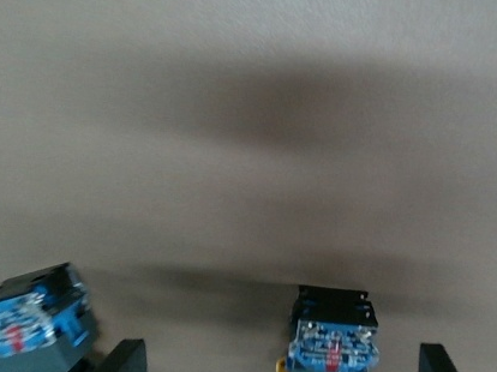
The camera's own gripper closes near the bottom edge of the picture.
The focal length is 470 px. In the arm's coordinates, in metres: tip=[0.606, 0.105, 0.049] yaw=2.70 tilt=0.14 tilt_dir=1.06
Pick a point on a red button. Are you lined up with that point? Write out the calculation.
Red button: at (328, 358)
Spot straight below the gripper: (291, 310)
Offset right in the picture ≈ 0.015 m
Offset up in the picture ≈ -0.015 m
Picture right, in the arm's axes = (cos(yaw), sin(yaw)) = (cos(2.70), sin(2.70)) = (-0.904, 0.427)
Picture up, in the arm's axes = (-sin(yaw), cos(yaw)) = (-0.427, -0.904)
Move = offset right × picture right + offset up × picture up = 0.015 × (-0.904, 0.427) + (-0.015) × (-0.427, -0.904) = (-0.007, 0.020) m
Target = tip + move = (0.606, 0.105) + (-0.007, 0.020) = (0.599, 0.125) m
Distance to move = √((-0.007)² + 0.020²) = 0.021 m
Lined up (within 0.02 m)? 0.021 ≥ 0.02, so no
